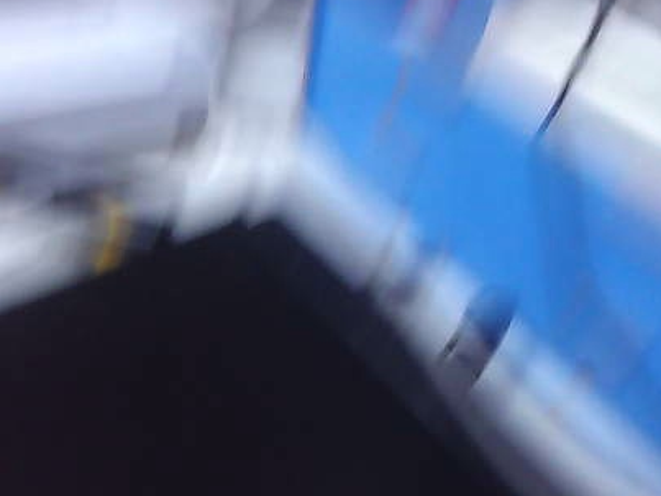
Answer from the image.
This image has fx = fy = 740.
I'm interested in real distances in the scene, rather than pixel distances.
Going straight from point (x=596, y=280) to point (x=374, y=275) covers 0.121 meters.
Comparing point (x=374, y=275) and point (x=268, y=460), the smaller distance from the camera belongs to point (x=268, y=460).
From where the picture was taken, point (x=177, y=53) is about 0.560 meters away.
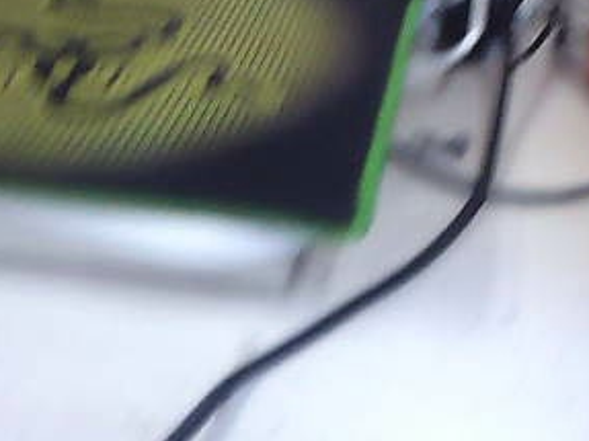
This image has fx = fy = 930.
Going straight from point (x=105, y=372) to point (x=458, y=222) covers 0.154 meters.
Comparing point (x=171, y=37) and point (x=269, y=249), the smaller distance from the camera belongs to point (x=269, y=249).
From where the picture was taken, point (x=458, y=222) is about 0.391 meters away.
